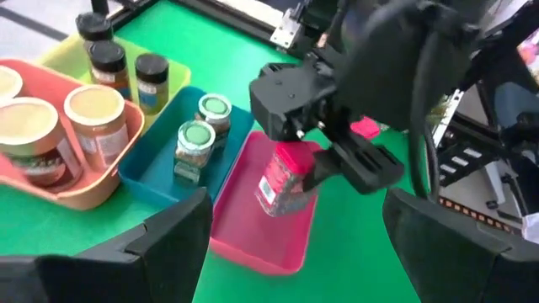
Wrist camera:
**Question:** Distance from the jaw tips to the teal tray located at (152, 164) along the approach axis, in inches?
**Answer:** 11.2 in.

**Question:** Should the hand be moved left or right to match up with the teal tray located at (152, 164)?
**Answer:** Left.

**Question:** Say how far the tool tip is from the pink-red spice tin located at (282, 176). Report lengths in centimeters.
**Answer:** 18.7 cm.

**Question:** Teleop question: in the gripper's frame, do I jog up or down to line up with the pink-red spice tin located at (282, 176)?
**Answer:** Down.

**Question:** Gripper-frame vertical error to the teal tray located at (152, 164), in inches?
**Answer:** Down by 3.9 in.

